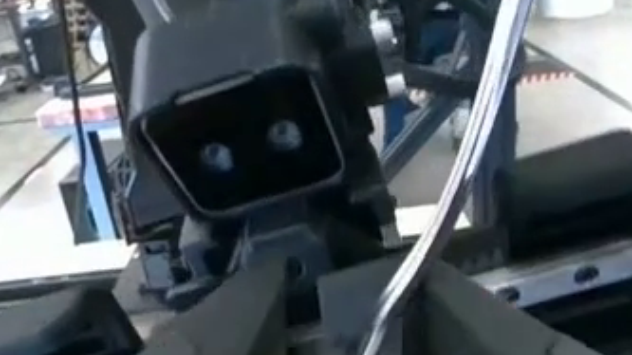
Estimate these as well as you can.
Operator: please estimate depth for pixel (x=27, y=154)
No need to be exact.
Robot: Depth: 417 centimeters.
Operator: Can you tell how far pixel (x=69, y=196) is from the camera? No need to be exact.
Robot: It's about 221 centimeters away.
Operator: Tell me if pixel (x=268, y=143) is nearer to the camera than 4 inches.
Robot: No
